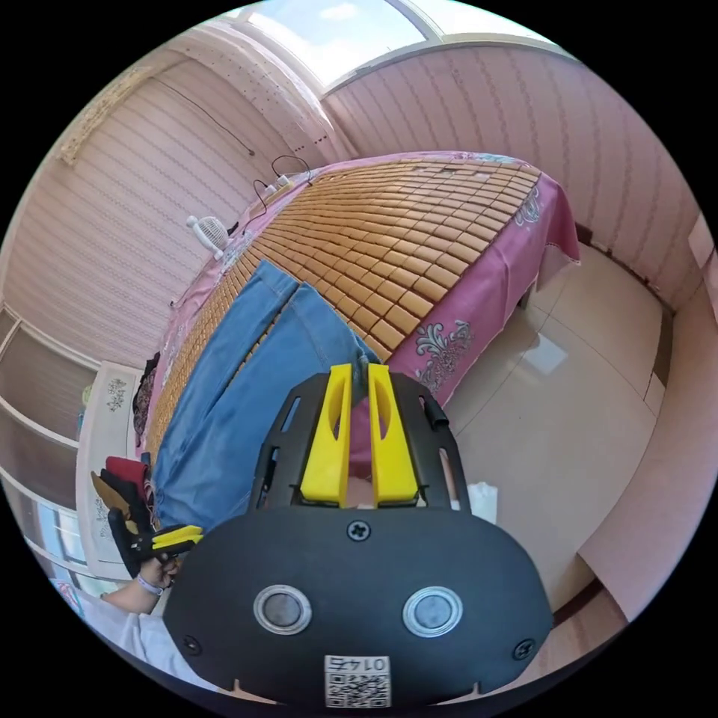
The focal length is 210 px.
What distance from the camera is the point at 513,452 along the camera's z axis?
52.8 centimetres

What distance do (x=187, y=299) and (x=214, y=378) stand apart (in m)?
1.248

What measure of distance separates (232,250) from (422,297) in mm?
1134

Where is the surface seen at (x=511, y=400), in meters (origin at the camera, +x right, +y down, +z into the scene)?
(0.497, 0.112, 0.587)

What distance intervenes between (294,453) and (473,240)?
12.26 inches

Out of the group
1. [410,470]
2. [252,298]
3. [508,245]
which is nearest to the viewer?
[410,470]

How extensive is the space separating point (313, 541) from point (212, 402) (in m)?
0.499

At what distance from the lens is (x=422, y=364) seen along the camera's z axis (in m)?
0.258

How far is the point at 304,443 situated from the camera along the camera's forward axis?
0.073 m

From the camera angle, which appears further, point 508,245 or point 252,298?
point 252,298

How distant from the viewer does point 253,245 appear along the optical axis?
0.704 metres

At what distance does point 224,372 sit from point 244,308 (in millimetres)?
175

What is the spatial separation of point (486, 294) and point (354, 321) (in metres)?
0.189

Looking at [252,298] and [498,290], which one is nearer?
[498,290]

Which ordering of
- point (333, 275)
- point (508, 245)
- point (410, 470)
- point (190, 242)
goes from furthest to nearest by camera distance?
1. point (190, 242)
2. point (333, 275)
3. point (508, 245)
4. point (410, 470)

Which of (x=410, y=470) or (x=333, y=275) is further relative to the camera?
(x=333, y=275)

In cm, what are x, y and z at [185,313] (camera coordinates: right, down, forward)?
(-108.3, -32.5, 100.6)

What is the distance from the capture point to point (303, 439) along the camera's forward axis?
0.242 feet

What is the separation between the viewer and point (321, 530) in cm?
4.4

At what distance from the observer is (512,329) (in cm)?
65.1

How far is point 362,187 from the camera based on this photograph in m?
0.441

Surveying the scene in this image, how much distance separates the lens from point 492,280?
9.58 inches

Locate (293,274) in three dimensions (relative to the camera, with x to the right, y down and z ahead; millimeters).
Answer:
(-144, -195, 410)
